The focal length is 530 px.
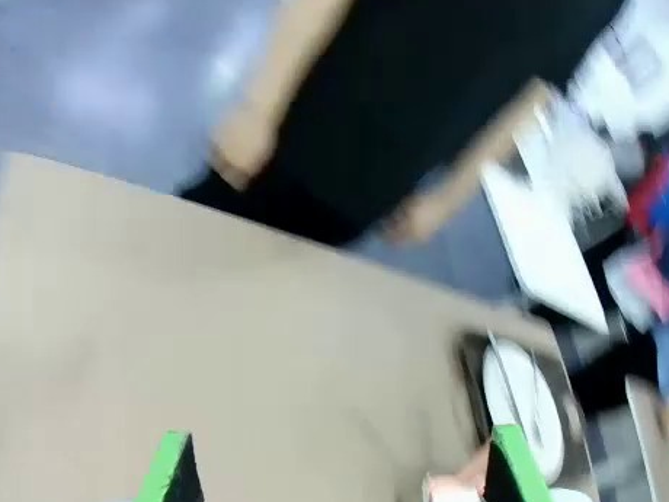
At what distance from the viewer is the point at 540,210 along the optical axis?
1.62 meters

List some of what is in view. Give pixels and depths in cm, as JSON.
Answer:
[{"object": "table", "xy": [160, 317], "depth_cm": 54.6}]

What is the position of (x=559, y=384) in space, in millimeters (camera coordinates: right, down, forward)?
(497, 288, 1064)

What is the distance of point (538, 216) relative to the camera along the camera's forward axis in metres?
1.58

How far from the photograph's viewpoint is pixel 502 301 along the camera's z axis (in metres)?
3.02

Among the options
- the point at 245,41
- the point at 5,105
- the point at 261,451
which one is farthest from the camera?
the point at 245,41

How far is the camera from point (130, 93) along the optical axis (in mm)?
1879

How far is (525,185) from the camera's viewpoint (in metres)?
1.65

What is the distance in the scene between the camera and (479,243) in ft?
10.53

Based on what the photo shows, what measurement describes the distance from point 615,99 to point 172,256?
5.19 m

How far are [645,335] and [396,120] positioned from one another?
1720mm

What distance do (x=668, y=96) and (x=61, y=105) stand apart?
5098 millimetres

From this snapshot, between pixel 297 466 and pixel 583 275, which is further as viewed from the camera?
pixel 583 275

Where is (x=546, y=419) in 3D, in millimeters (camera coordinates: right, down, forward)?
(417, 325, 940)

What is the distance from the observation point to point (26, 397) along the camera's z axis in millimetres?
405

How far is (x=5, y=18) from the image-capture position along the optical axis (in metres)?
1.64

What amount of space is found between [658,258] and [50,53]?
2.44 metres

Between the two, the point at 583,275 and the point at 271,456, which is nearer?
the point at 271,456
